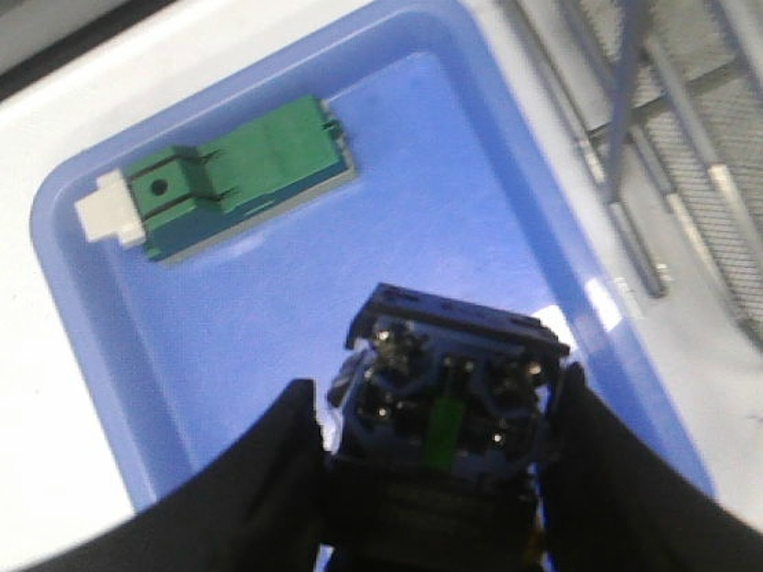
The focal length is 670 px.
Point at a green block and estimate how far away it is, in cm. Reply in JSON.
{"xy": [197, 194], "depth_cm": 33.6}
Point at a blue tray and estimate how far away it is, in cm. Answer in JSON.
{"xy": [454, 211], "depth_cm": 36.9}
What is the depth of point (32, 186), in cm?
39.3
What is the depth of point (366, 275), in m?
0.370
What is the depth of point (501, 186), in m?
0.366
